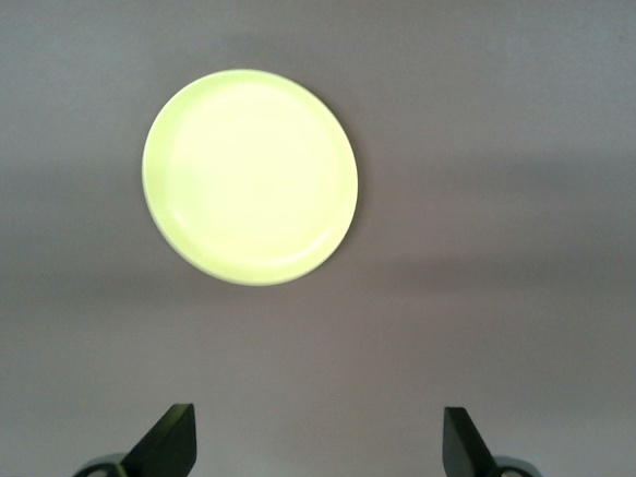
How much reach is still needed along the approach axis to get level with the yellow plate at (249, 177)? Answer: Around 0.23 m forward.
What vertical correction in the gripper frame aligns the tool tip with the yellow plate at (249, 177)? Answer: Move 0.11 m up.
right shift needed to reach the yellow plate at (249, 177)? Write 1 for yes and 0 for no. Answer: 0
